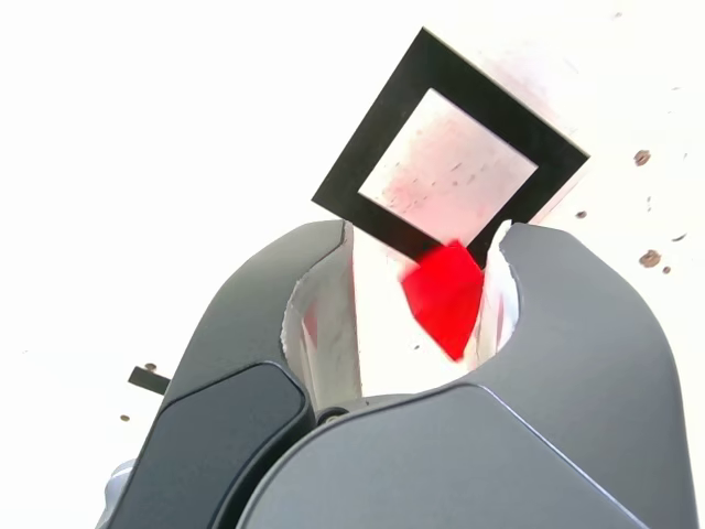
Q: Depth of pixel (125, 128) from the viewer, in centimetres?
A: 21.0 centimetres.
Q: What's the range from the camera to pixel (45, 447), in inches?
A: 13.6 inches.
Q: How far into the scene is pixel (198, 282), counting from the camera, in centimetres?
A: 25.8 centimetres.
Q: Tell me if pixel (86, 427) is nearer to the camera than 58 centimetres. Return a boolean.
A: True
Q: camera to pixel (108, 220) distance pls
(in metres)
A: 0.237 metres.
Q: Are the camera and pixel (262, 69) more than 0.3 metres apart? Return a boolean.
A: False
